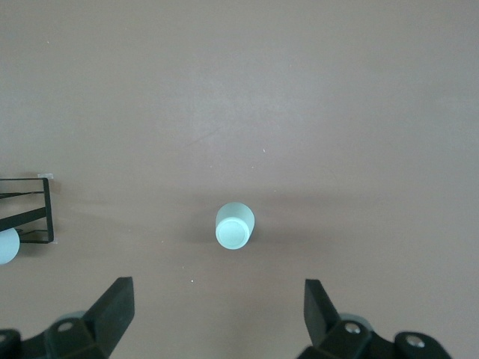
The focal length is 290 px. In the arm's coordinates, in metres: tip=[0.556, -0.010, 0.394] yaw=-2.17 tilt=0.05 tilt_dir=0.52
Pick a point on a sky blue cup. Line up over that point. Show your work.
Sky blue cup: pixel (235, 217)
Spot straight below the gripper: (243, 192)
Offset right in the picture ≈ -0.011 m
Offset up in the picture ≈ -0.032 m
Picture right, in the arm's axes = (cos(yaw), sin(yaw)) = (cos(-2.17), sin(-2.17)) = (-0.564, -0.826)
Picture up, in the arm's axes = (-sin(yaw), cos(yaw)) = (0.826, -0.564)
Move = offset right * picture right + offset up * picture up = -0.011 * (-0.564, -0.826) + (-0.032) * (0.826, -0.564) = (-0.020, 0.027) m
Target = tip + move = (0.556, -0.010) + (-0.020, 0.027) = (0.536, 0.017) m
Distance to move = sqrt((-0.020)^2 + 0.027^2) = 0.034 m
Lined up to begin with (within 0.02 m)? 0.034 >= 0.02, so no
